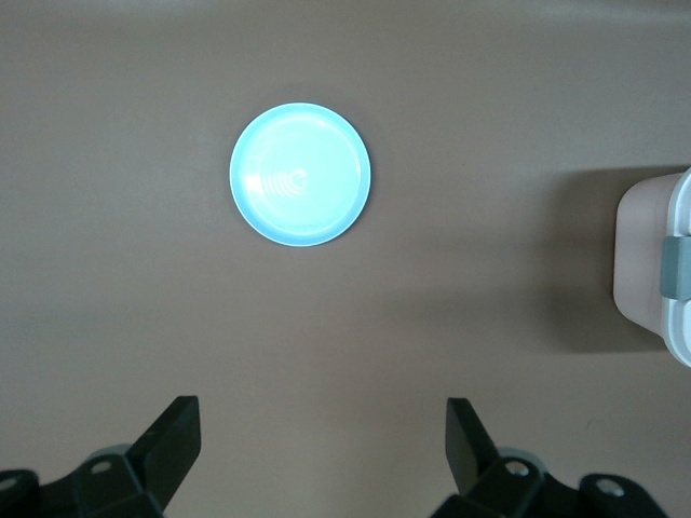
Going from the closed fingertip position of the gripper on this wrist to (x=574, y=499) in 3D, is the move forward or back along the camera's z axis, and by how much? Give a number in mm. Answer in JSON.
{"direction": "back", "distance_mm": 64}

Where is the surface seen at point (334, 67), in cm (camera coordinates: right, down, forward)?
(-1.9, -25.8, 54.7)

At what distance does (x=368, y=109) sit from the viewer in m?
0.55

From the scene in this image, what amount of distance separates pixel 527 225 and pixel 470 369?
0.719ft

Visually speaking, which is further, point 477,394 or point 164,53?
point 477,394

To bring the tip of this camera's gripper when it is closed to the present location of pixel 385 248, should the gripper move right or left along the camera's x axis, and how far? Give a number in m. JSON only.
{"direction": "right", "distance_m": 0.061}

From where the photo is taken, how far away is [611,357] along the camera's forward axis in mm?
597

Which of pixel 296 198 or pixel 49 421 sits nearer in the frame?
pixel 296 198

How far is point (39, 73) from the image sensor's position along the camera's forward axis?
551 millimetres

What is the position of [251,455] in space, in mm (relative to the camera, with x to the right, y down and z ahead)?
(-146, 288, 623)

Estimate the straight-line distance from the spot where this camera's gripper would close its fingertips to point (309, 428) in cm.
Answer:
48.9

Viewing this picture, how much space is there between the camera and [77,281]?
1.930 ft

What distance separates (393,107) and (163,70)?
0.31 metres

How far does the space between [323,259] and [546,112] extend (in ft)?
1.17

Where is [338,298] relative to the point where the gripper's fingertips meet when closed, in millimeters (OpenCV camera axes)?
(-4, -14, 424)

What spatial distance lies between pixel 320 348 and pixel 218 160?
295 millimetres

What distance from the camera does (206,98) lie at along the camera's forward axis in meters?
0.55

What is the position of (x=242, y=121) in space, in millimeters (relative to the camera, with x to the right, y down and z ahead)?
(-142, -190, 557)

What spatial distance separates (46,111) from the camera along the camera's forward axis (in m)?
0.56

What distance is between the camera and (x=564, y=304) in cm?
58.7

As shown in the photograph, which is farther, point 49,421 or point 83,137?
point 49,421

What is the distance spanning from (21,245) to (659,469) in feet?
3.22

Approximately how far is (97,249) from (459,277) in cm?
50.7

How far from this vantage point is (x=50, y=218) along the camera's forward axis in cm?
57.7

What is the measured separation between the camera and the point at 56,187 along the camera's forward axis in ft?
1.87
